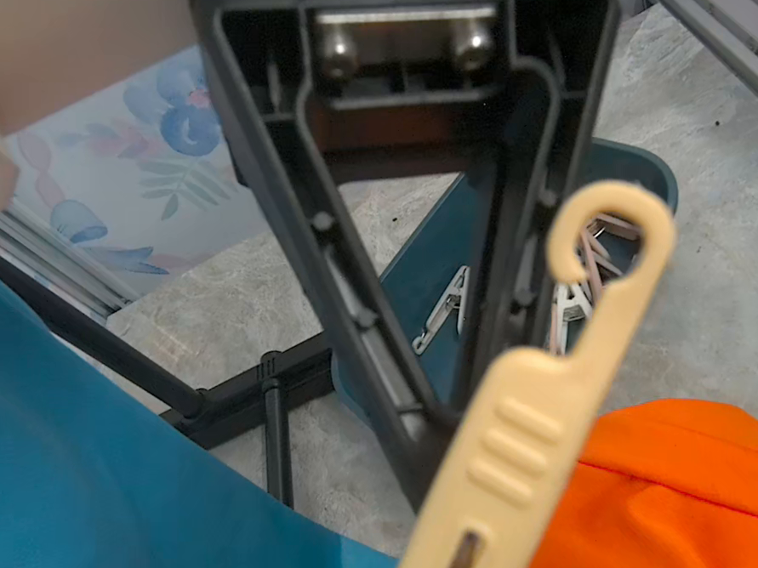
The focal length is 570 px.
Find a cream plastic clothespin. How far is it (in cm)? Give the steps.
Location: (510, 457)
Endpoints: (446, 457), (555, 507)
Apparent size = √((555 - 446)² + (507 - 457)²) = 120 px
Actual size ≈ 1.4 cm
Distance = focal length · actual size / apparent size = 570 · 1.4 / 120 = 6.7 cm
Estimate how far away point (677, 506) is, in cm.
21.9
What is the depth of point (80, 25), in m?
0.10
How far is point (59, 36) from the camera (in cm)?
9.7
